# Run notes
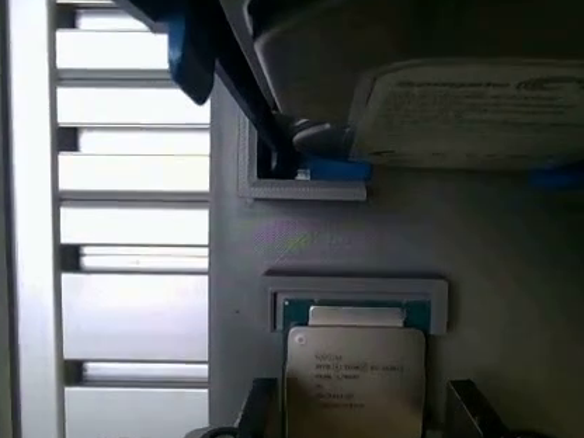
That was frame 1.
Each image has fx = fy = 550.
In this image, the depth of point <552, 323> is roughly 17 centimeters.
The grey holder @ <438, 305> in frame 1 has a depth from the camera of 17 centimeters.
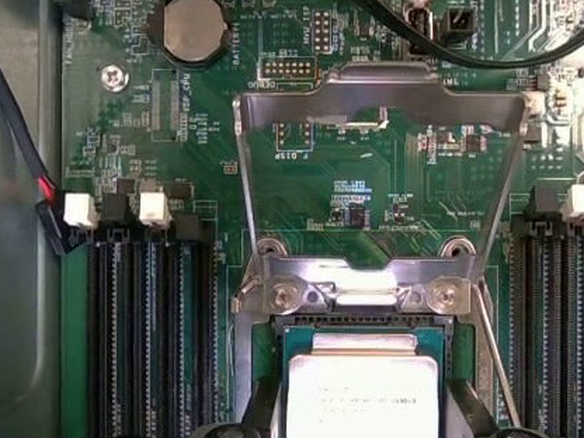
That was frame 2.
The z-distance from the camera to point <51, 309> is 17 centimeters.
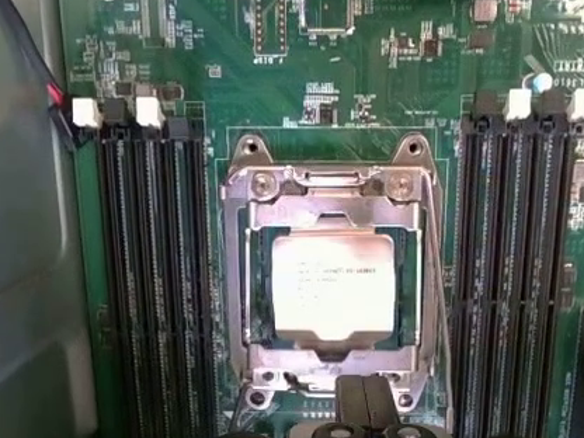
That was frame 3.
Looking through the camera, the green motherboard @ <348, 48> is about 18 centimeters away.
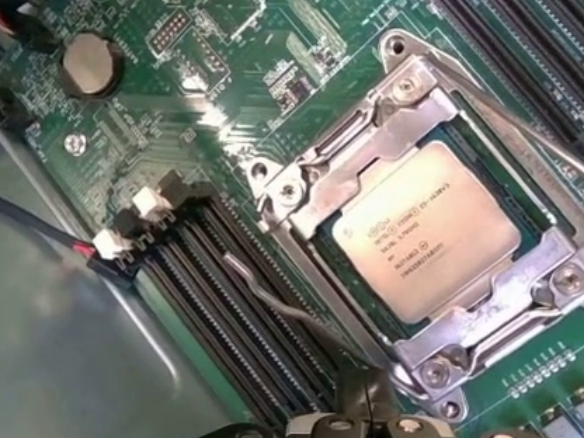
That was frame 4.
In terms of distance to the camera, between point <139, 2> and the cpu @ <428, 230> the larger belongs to point <139, 2>.
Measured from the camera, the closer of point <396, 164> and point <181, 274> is point <396, 164>.
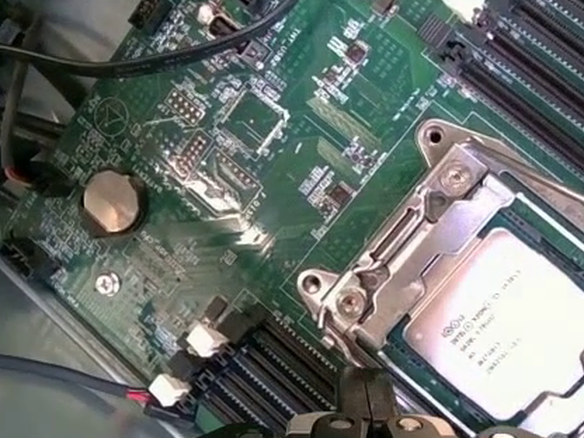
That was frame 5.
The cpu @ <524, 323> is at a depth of 14 centimeters.
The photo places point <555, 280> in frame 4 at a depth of 15 centimeters.
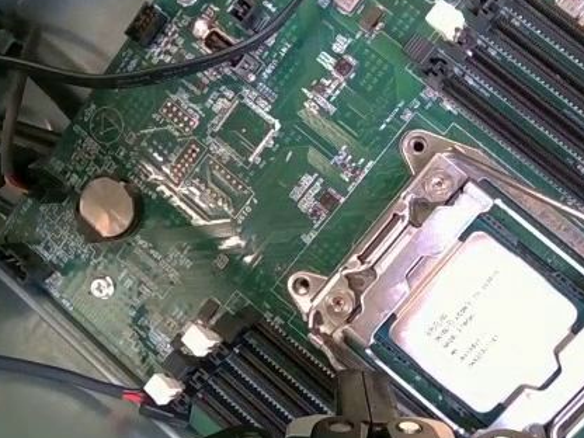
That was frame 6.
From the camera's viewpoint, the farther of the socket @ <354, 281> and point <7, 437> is the socket @ <354, 281>.
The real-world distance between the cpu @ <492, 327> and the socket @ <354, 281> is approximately 4 centimeters.
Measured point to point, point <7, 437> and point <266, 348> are 7 centimeters apart.
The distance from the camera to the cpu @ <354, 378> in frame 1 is 16 centimeters.
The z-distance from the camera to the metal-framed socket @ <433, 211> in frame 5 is 15 centimeters.
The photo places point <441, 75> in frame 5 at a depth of 15 centimeters.
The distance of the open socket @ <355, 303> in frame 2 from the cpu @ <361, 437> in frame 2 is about 4 centimeters.
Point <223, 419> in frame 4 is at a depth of 19 centimeters.
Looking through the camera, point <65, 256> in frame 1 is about 19 centimeters away.
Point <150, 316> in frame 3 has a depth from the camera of 20 centimeters.
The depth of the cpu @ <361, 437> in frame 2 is 14 centimeters.
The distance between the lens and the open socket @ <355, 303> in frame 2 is 16 centimeters.
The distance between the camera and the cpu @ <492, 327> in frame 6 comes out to 15 centimeters.
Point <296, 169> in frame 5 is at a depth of 17 centimeters.
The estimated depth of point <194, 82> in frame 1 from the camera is 6 centimeters.
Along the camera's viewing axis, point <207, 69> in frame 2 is 17 centimeters out.
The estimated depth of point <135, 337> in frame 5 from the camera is 19 centimeters.
